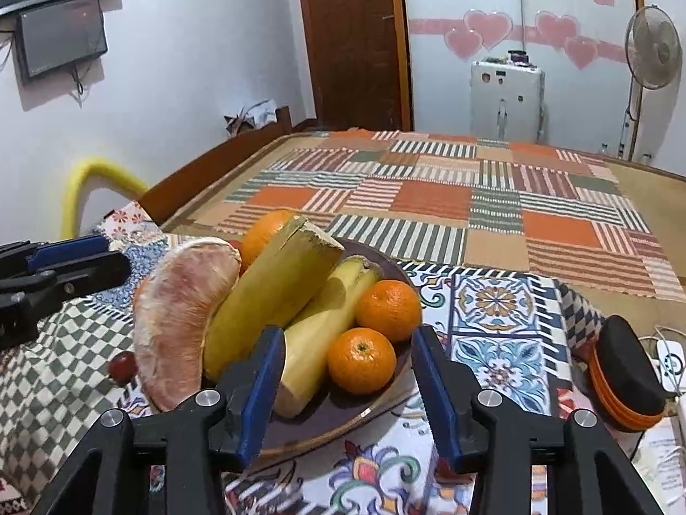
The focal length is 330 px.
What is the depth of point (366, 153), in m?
1.064
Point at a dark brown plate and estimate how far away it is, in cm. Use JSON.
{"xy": [332, 411], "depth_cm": 15.9}
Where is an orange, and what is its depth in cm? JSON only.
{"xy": [362, 359], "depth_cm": 15.4}
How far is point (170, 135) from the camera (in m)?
1.466
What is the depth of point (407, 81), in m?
1.795
